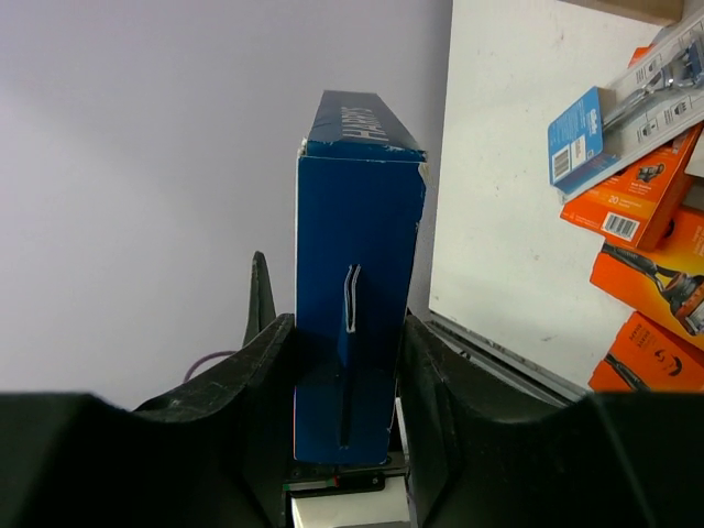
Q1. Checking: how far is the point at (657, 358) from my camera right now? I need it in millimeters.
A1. 384 millimeters

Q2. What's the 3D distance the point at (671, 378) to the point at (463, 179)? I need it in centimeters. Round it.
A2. 45 centimeters

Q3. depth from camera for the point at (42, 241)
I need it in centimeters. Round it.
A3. 68 centimeters

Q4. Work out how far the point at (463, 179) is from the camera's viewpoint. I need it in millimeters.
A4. 744 millimeters

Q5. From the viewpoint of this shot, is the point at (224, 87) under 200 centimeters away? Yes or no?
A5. yes

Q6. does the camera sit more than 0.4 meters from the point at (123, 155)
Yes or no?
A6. yes

